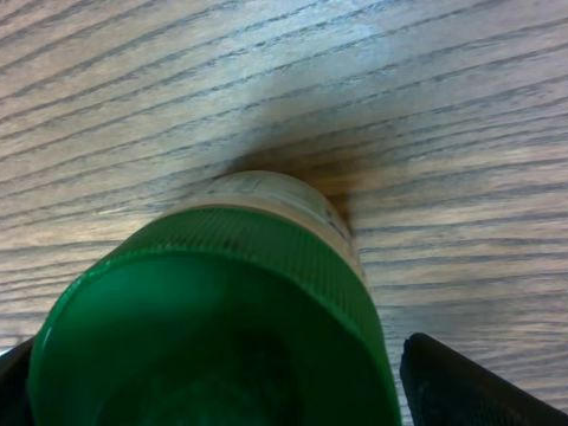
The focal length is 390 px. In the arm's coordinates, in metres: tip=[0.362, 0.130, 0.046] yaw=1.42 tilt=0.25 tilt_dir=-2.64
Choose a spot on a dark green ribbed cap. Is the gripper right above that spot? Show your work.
Dark green ribbed cap: pixel (240, 348)
Where the gripper would land: (260, 271)
Gap right in the image ≈ 0.005 m, ignoring height (the point only appears left of the landing spot because of the viewpoint)
Gap up in the image ≈ 0.018 m, ignoring height (the point only appears below the landing spot because of the viewpoint)
Image right, in the arm's axes = (cos(yaw), sin(yaw)) = (cos(1.42), sin(1.42)) = (0.150, 0.989)
Image up, in the arm's axes = (-sin(yaw), cos(yaw)) = (-0.989, 0.150)
Move = gap right × image right + gap up × image up = 0.005 × (0.150, 0.989) + 0.018 × (-0.989, 0.150) = (-0.017, 0.008) m
Goal = tip + move = (0.362, 0.130) + (-0.017, 0.008) = (0.345, 0.138) m
Length of the move = √((-0.017)² + 0.008²) = 0.019 m
Lined up (within 0.02 m)? 0.019 < 0.02, so yes
